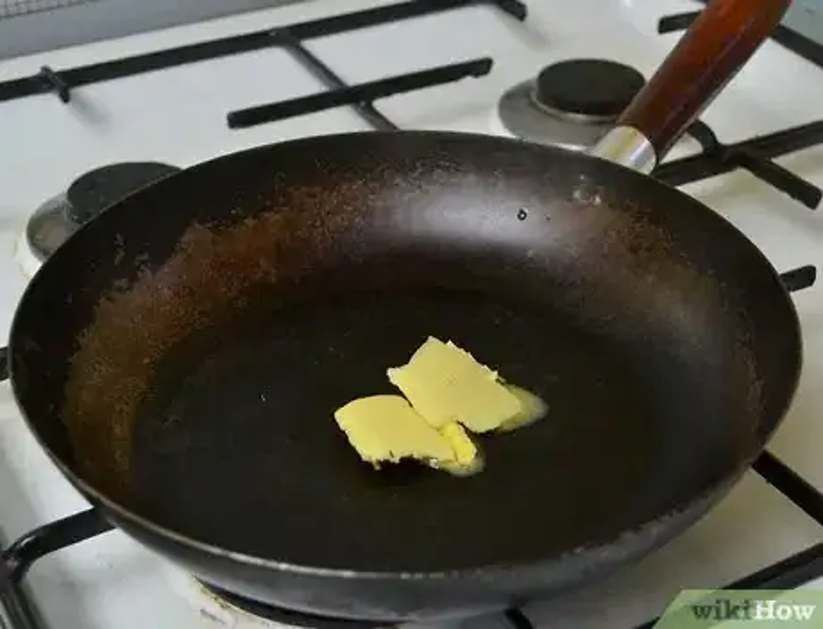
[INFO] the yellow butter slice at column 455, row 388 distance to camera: 0.75 metres
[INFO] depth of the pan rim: 0.61 metres
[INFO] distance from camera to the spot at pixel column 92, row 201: 0.85 metres
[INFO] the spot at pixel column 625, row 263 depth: 0.83 metres
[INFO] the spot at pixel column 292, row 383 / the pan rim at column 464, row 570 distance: 0.18 metres
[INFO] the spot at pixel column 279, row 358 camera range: 0.79 metres
